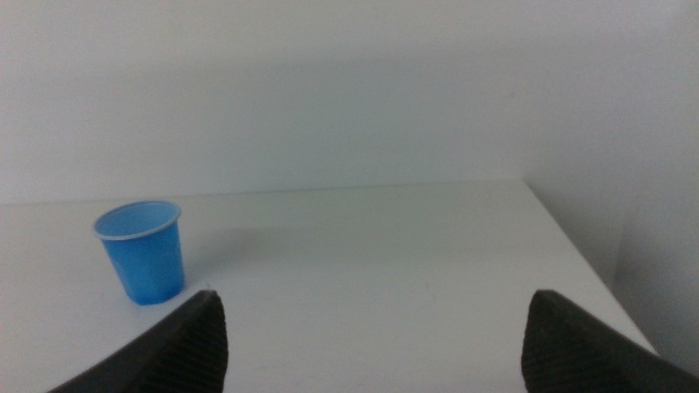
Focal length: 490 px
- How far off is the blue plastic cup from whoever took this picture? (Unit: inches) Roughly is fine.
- 16 inches
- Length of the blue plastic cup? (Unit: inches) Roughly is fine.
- 4 inches
